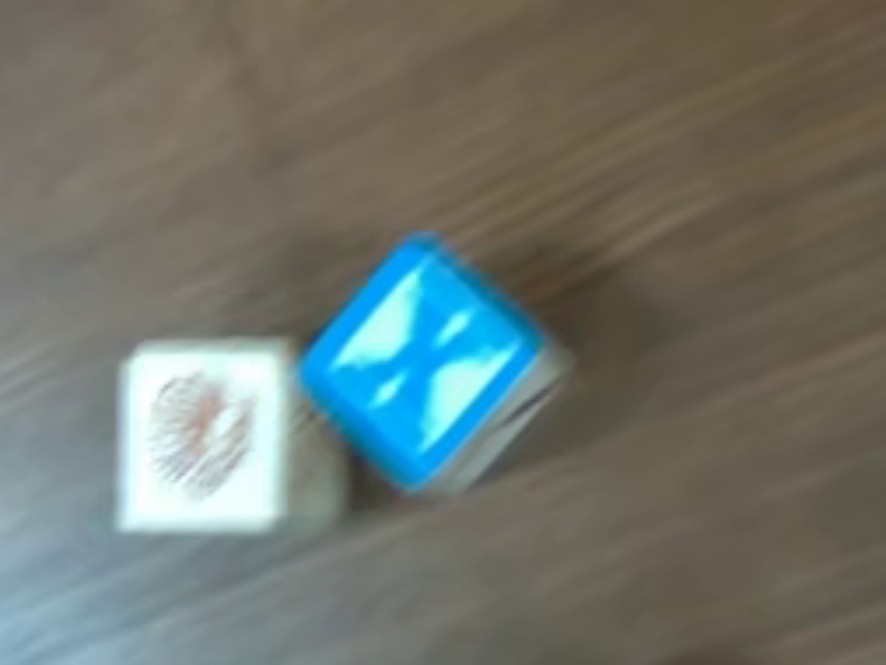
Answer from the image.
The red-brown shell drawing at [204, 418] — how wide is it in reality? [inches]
0.7 in
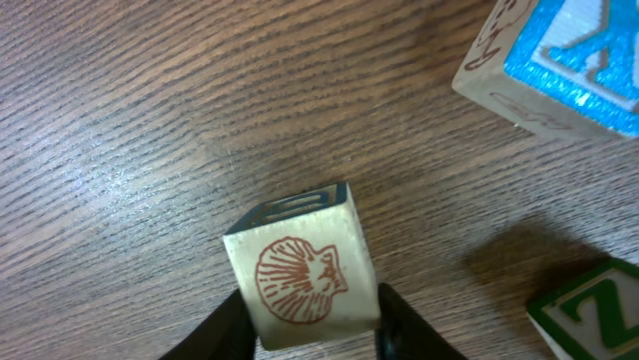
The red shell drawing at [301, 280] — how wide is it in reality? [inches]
0.8 in
